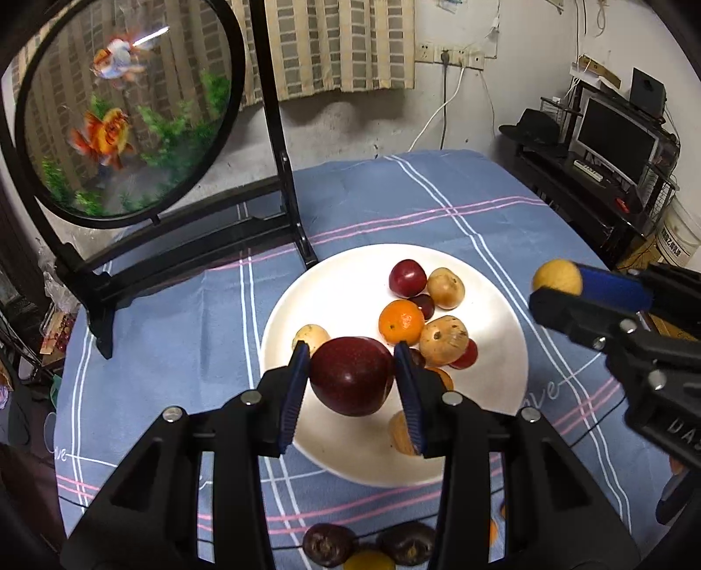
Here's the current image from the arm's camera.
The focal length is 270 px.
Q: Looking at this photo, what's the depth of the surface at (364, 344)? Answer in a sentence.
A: Seen from the camera, the surface at (364, 344) lies at a depth of 112 mm.
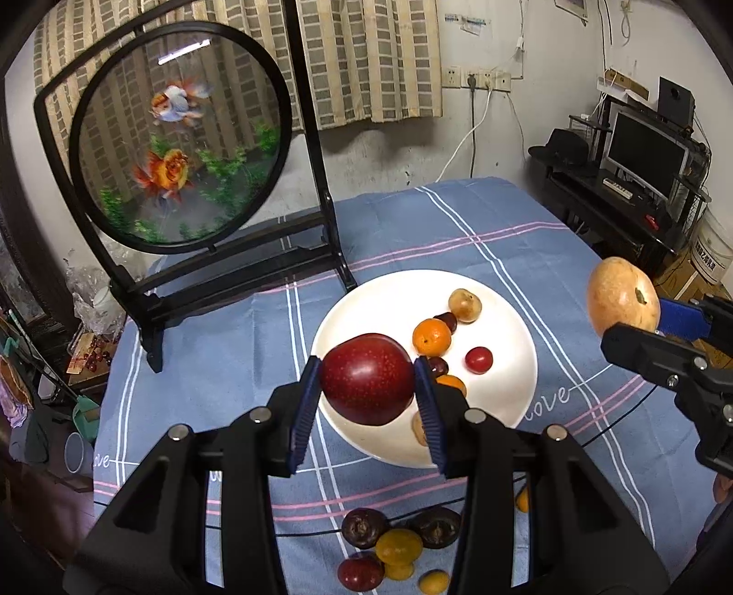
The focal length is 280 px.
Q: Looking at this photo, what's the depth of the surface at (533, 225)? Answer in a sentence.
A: Seen from the camera, the surface at (533, 225) lies at a depth of 457 mm.
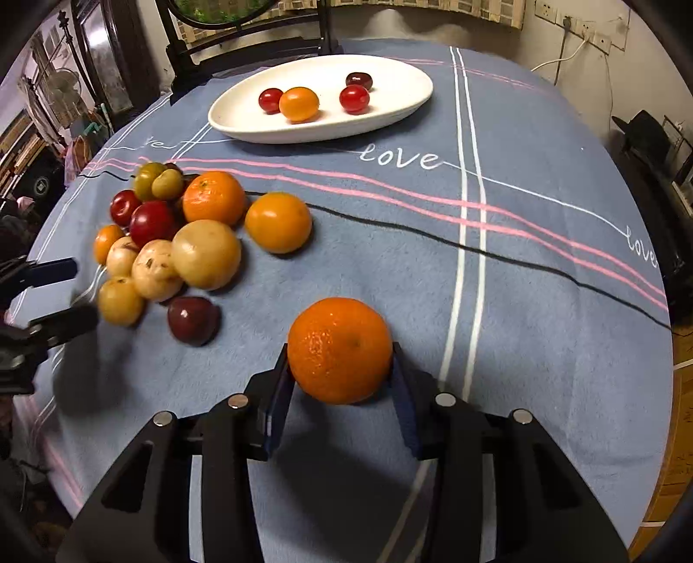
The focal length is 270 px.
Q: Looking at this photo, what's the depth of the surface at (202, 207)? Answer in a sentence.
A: Seen from the camera, the surface at (202, 207) lies at a depth of 155 mm.
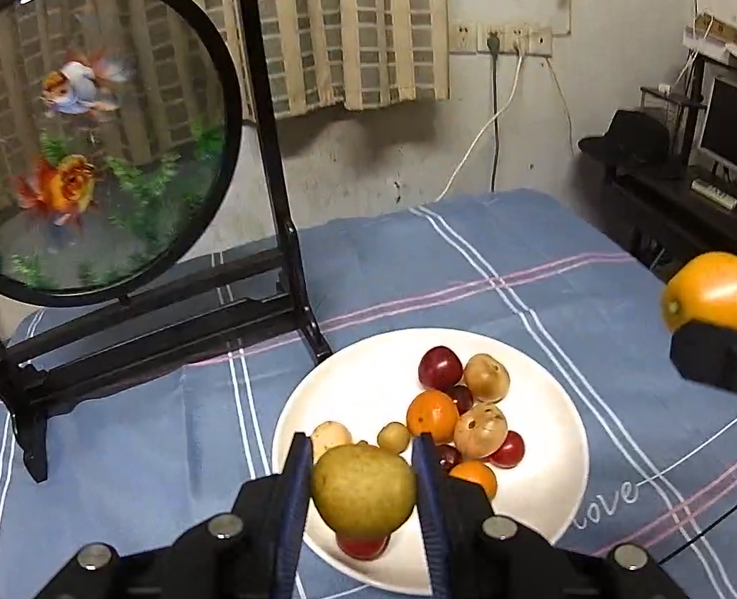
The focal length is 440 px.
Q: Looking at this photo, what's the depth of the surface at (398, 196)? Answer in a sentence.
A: Seen from the camera, the surface at (398, 196) lies at a depth of 1197 mm.
